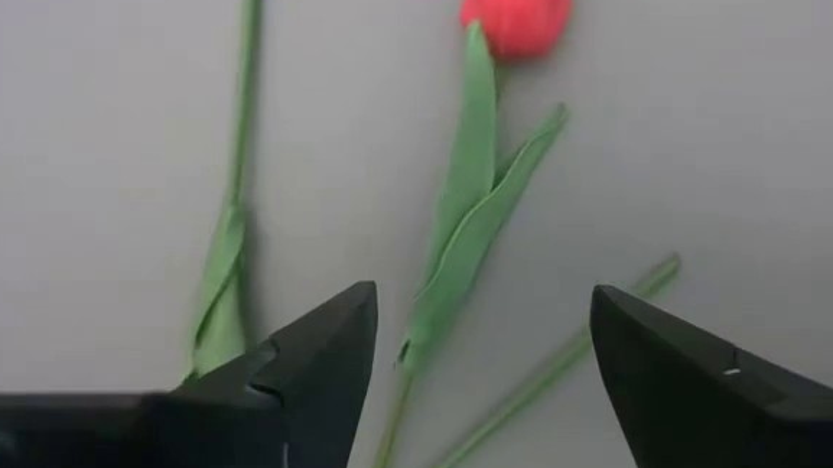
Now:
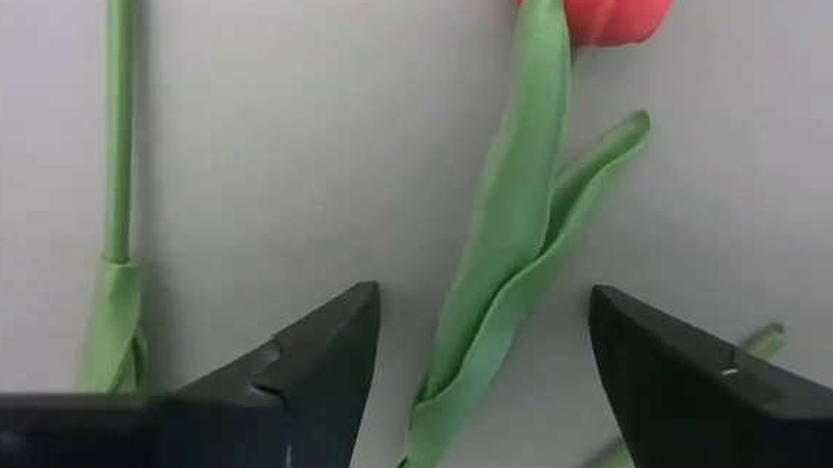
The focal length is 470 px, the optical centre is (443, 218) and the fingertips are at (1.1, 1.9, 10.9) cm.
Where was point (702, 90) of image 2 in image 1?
[601, 86]
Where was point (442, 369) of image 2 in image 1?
[429, 271]
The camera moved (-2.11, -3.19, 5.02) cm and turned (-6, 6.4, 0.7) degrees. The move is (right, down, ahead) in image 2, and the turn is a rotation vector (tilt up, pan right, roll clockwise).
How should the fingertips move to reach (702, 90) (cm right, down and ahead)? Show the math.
In image 1: (601, 86)
Lens distortion: small
Without the rotation = (601, 86) rotated by (6, -6.4, -0.7) degrees = (547, 34)
Parallax in x = 547 - 702 = -155 px
Pixels from centre = 547 - 443 = 104 px
Depth = (focal length · move right - pixels from centre · move ahead) / parallax = (470 · (-2.11) - 104 · 5.02) / (-155) = (-991.7 - 522.08) / (-155) = -1513.78 / (-155) = 9.8 cm
Right of the camera = (x - centre x) · depth / focal length = (702 - 443) · 9.8 / 470 = 5.4 cm
Down from the camera = (y - centre y) · depth / focal length = (90 - 218) · 9.8 / 470 = -2.7 cm
Offset = (right, down, depth) - fingertips = (5.4, -2.7, 9.8) - (1.1, 1.9, 10.9) = (4.3, -4.6, -1.1) cm
If I closed now, would that point be between the fingertips? no
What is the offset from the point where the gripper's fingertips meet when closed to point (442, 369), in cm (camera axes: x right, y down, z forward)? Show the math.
In image 1: (429, 271)
Lens distortion: small
Without the rotation = (429, 271) rotated by (6, -6.4, -0.7) degrees = (377, 222)
Parallax in y = 222 - 369 = -147 px
Pixels from centre = 222 - 218 = 4 px
Depth = (focal length · move down - pixels from centre · move ahead) / parallax = (470 · (-3.19) - 4 · 5.02) / (-147) = (-1499.3 - 20.08) / (-147) = -1519.38 / (-147) = 10.3 cm
Right of the camera = (x - centre x) · depth / focal length = (442 - 443) · 10.3 / 470 = 0.0 cm
Down from the camera = (y - centre y) · depth / focal length = (369 - 218) · 10.3 / 470 = 3.3 cm
Offset = (right, down, depth) - fingertips = (0.0, 3.3, 10.3) - (1.1, 1.9, 10.9) = (-1.1, 1.4, -0.6) cm
If I closed now, would that point be between the fingertips? maybe
